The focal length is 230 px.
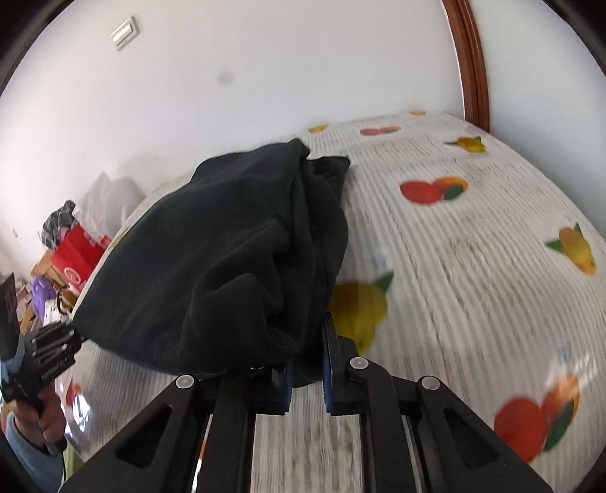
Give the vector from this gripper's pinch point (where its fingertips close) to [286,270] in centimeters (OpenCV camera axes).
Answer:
(-1.2, -3.0, -0.7)

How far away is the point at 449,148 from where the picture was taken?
0.906 ft

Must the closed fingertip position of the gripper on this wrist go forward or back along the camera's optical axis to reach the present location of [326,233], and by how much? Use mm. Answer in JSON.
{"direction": "forward", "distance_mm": 35}

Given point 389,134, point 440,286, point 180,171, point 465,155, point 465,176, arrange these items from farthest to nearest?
point 180,171, point 389,134, point 465,155, point 465,176, point 440,286

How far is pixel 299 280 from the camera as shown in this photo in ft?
0.389

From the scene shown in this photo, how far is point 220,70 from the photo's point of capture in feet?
1.272

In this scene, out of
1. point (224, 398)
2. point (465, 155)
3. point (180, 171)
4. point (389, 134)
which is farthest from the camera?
point (180, 171)

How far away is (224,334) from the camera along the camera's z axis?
0.265 ft

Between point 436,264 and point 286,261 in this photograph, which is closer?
point 286,261

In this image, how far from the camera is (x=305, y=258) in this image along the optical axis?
129 mm

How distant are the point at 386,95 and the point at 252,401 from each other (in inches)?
23.92

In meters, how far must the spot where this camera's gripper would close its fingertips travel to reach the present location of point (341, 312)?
0.037

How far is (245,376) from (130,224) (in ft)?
1.907

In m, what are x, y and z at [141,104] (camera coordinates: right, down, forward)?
(-0.455, -0.423, 0.411)

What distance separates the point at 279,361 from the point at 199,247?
11.8 centimetres

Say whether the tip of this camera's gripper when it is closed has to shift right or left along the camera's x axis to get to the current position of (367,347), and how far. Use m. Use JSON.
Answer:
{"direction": "right", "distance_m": 0.036}

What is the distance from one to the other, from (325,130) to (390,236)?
0.373m

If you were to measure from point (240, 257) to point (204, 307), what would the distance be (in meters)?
0.032

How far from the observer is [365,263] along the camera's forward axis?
7.16 inches

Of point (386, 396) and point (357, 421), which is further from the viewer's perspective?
point (357, 421)

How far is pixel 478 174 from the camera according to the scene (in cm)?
21.7

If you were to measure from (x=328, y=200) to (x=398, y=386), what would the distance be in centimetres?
14.4

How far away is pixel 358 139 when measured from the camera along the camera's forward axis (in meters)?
0.369

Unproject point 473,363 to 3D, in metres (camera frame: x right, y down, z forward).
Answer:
(0.099, 0.063, 0.103)

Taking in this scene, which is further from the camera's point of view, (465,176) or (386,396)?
(465,176)

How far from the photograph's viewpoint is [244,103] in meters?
0.456

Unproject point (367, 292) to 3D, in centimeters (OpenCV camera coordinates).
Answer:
(4.3, 2.4, 16.3)
